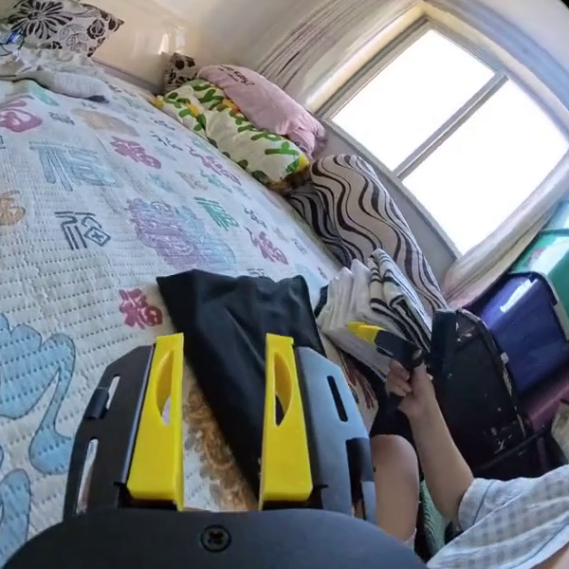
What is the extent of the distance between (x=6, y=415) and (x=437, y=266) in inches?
69.28

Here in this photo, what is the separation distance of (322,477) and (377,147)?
7.213 ft

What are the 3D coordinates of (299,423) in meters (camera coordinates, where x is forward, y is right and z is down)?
(0.075, 0.006, 0.042)

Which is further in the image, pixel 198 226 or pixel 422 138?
pixel 422 138

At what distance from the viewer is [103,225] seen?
10.52 inches

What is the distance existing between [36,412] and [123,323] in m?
0.110

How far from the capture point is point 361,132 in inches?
74.24

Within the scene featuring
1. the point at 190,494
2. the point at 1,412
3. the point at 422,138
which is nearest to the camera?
the point at 1,412

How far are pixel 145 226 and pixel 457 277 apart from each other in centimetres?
153.8

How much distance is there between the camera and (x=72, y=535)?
26 mm

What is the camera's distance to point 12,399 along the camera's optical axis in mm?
97

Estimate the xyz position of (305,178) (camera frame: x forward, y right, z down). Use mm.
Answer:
(1496, 138, -604)

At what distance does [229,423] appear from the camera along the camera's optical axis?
8.31 inches

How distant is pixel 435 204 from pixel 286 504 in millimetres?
2049

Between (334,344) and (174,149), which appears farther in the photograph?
(174,149)

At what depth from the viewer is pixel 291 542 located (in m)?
0.038

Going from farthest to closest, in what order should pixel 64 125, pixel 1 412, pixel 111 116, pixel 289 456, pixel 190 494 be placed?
pixel 111 116 > pixel 64 125 > pixel 190 494 > pixel 1 412 > pixel 289 456

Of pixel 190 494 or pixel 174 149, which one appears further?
pixel 174 149

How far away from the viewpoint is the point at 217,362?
0.232 meters

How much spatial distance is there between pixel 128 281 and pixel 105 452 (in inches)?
8.90

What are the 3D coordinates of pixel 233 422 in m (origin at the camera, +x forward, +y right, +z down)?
(0.211, -0.042, 0.122)

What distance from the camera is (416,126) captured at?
5.599 ft

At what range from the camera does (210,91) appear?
1368 millimetres
